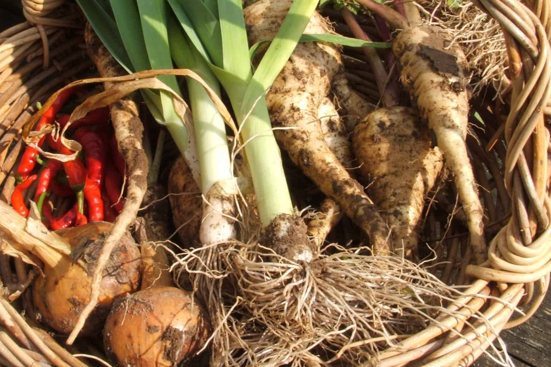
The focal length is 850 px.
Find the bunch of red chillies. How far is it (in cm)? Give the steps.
Position in the image: (75, 172)
Edges: (61, 227), (72, 89)
Apparent size = √((72 − 61)² + (227 − 89)²) = 138 px
Actual size ≈ 10.9 cm
Distance from the camera = focal length × actual size / apparent size = 850 × 10.9 / 138 = 67.1 cm
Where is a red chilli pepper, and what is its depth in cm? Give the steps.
Position in the image: (42, 121)
Edges: (20, 176), (67, 89)
Apparent size = √((67 − 20)² + (176 − 89)²) = 99 px
Actual size ≈ 7.5 cm
Distance from the camera = focal length × actual size / apparent size = 850 × 7.5 / 99 = 64.4 cm
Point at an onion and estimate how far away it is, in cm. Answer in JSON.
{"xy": [155, 320], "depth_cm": 51.7}
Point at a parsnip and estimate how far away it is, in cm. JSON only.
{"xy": [303, 113], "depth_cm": 62.8}
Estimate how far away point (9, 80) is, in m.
0.655
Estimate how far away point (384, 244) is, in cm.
57.1
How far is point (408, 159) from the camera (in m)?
0.614
